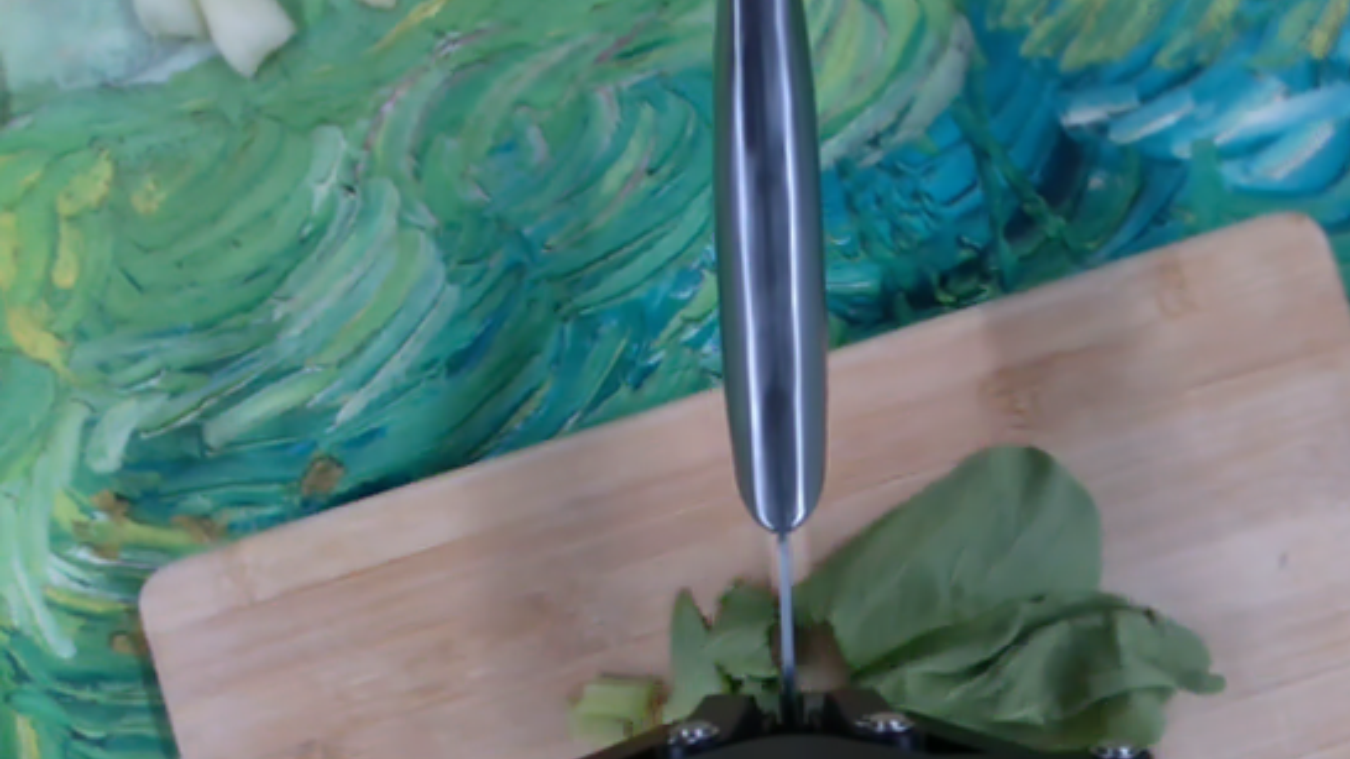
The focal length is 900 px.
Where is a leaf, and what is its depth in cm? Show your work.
Position in the image: (985, 545)
Edge pixels: (923, 492), (967, 621)
Size in the image = √((967 - 923)² + (621 - 492)²) = 136 px
Physical size ≈ 3.1 cm
Depth = focal length × physical size / size in the image = 900 × 3.1 / 136 = 20.5 cm
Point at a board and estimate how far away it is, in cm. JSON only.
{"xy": [382, 641], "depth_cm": 23.0}
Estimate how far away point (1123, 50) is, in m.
0.225
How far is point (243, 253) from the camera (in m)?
0.268
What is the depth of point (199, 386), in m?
0.263
